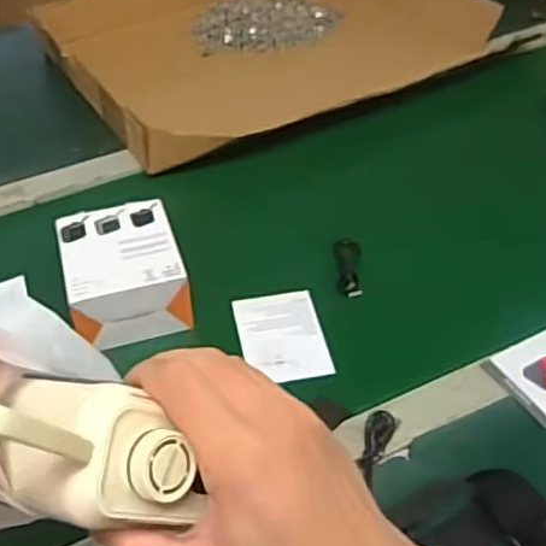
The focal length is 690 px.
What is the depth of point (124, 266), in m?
0.57
